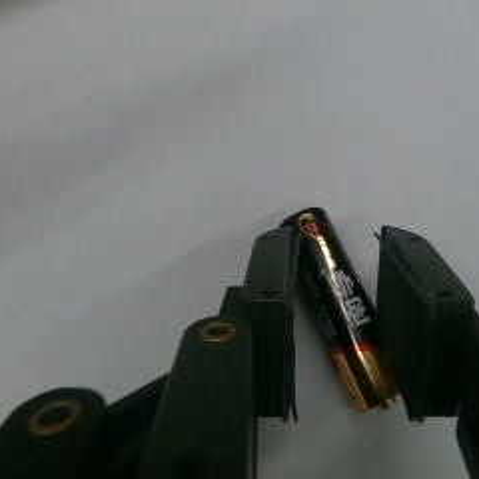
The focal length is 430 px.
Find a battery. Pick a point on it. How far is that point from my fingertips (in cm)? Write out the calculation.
Where the fingertips would meet: at (328, 268), depth ~ 11.4 cm
Battery: at (342, 306), depth ~ 9.2 cm
Ahead = object depth - fingertip depth = 9.2 - 11.4 = -2.2 cm
Right of the fingertips ~ 0.1 cm
Down from the fingertips ~ 0.7 cm
Distance = sqrt(ahead**2 + right**2 + down**2) = sqrt((-2.2)**2 + 0.1**2 + 0.7**2) = 2.3 cm
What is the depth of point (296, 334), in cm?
10.9
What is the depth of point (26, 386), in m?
0.102
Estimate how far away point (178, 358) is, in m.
0.062
